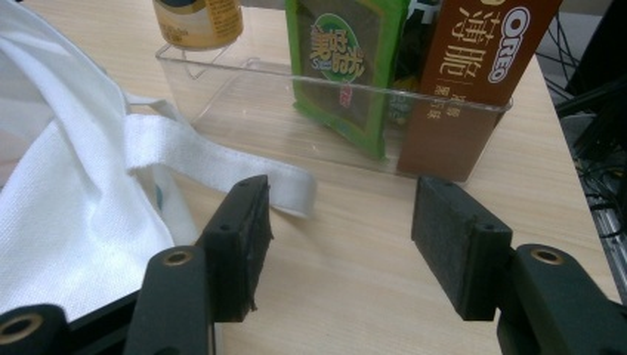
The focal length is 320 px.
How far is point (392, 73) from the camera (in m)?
0.210
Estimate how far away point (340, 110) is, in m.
0.236
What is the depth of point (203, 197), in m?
0.253
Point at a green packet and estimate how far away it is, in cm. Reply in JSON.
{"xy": [342, 33], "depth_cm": 22.0}
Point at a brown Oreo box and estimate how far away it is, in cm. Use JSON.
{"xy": [488, 33], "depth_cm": 17.1}
